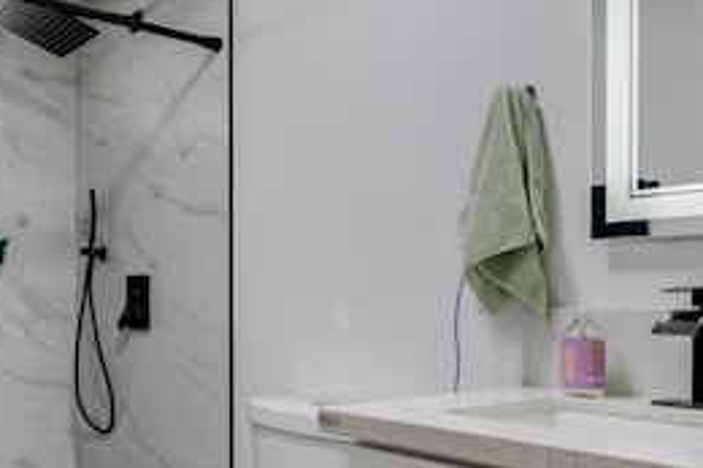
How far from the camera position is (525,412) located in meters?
1.36

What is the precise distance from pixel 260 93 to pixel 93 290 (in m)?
1.18

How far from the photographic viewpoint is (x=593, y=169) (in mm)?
1545

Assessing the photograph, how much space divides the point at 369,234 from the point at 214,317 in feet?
2.17

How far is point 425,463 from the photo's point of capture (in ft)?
3.61

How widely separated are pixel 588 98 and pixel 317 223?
718mm

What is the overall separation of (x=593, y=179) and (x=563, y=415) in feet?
1.48

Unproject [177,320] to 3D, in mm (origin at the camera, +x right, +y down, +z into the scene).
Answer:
(-583, 288, 2438)

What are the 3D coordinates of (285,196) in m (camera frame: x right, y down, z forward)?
(-0.19, -0.10, 2.11)

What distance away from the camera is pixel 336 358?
1.93 metres

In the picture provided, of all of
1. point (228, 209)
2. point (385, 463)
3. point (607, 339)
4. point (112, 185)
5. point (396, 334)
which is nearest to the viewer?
point (385, 463)

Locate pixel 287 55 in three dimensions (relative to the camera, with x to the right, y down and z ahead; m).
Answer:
(-0.19, -0.48, 2.12)

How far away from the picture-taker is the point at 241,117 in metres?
2.25

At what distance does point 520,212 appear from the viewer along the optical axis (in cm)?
157

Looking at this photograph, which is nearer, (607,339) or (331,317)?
(607,339)

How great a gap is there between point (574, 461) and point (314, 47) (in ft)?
4.57

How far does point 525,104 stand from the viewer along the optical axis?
1.62 m

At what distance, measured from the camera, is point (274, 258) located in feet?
6.97

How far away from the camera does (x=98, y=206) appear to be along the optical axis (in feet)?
9.35

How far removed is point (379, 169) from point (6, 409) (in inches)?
71.5

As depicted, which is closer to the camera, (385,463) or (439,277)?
(385,463)

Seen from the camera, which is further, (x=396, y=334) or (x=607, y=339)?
(x=396, y=334)

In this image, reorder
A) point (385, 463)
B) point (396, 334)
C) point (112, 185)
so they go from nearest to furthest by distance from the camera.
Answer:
1. point (385, 463)
2. point (396, 334)
3. point (112, 185)
